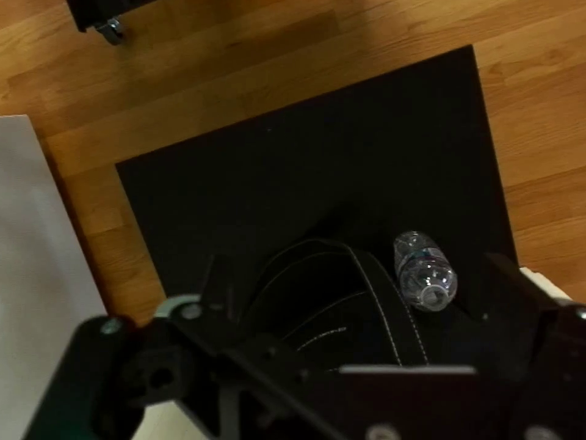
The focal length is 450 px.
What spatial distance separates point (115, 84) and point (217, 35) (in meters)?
0.290

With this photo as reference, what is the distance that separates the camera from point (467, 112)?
628 millimetres

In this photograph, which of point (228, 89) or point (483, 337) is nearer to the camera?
point (483, 337)

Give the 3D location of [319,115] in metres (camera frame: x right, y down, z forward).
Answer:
(0.037, -0.150, 0.647)

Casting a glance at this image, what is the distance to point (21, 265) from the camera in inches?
37.82

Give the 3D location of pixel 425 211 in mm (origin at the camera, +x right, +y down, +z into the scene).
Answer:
(194, -13, 674)

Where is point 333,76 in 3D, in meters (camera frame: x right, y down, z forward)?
(0.093, -0.334, 1.054)

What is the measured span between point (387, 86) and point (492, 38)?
0.521m

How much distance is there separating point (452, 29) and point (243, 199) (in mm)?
654

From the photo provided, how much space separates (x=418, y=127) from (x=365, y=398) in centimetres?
60.6

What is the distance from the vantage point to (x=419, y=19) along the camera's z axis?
1.006 meters

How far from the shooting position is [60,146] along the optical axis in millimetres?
1158

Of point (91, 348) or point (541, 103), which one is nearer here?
point (91, 348)

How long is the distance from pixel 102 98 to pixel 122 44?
0.471ft

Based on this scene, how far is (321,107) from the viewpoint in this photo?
0.644 meters

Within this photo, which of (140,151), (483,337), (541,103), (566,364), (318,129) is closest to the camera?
(566,364)

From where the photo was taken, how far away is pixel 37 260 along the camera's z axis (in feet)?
3.324

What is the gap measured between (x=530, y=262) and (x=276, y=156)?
783mm

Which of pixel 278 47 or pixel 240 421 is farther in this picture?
pixel 278 47

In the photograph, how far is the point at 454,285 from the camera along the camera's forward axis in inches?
21.21

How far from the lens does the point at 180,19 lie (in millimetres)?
1055

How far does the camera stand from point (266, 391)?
0.083 m

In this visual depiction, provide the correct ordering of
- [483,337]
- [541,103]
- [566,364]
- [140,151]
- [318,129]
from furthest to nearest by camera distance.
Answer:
1. [140,151]
2. [541,103]
3. [318,129]
4. [483,337]
5. [566,364]
